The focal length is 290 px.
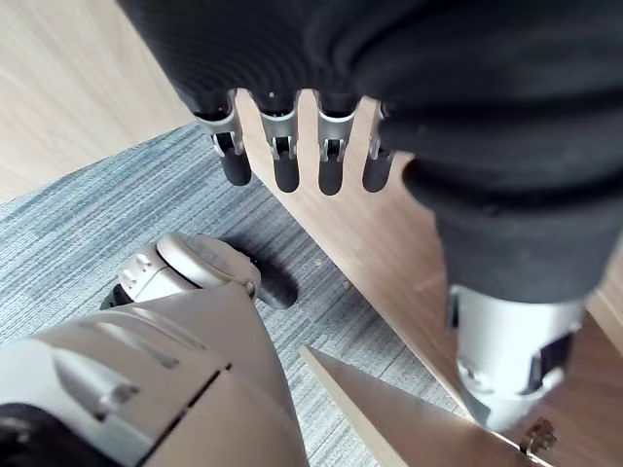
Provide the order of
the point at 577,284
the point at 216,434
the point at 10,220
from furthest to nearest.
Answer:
the point at 10,220 > the point at 216,434 > the point at 577,284

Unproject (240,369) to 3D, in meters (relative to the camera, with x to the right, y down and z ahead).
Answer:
(-0.035, 0.056, 0.130)

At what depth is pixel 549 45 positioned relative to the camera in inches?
1.35

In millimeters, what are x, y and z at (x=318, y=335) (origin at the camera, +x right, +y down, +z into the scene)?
(-4, 187, 594)

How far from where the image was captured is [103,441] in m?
0.079

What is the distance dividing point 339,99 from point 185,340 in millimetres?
117

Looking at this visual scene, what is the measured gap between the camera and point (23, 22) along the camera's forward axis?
24.2 cm

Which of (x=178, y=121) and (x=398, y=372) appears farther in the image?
(x=398, y=372)

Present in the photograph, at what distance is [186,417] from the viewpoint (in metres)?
0.094

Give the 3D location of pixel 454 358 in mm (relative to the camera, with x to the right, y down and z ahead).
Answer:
(268, 233, 594)

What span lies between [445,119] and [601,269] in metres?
0.032

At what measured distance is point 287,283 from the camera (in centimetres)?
59.1

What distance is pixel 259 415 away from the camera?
111 millimetres

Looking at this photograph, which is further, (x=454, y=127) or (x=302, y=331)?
(x=302, y=331)

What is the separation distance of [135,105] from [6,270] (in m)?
0.365

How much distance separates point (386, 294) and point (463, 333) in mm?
538

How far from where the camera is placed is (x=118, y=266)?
1.727 feet

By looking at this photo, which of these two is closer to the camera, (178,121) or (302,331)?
(178,121)

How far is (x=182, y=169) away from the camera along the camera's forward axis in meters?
0.566

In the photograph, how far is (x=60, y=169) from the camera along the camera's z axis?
1.480ft

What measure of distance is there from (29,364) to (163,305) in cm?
5.9

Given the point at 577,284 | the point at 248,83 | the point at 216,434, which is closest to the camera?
the point at 577,284
